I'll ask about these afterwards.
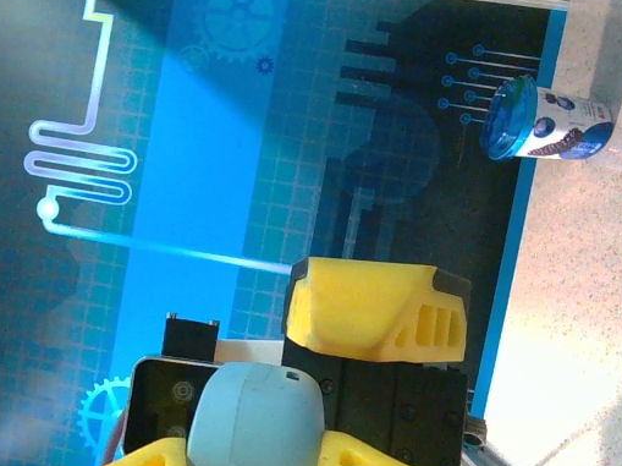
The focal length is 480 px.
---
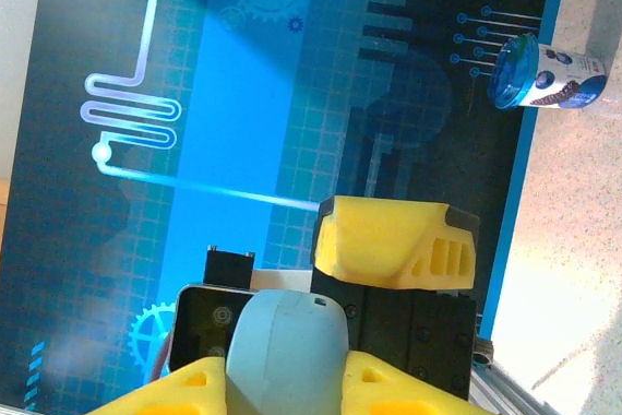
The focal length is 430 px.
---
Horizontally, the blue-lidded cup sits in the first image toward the right.
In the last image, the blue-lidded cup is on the right.
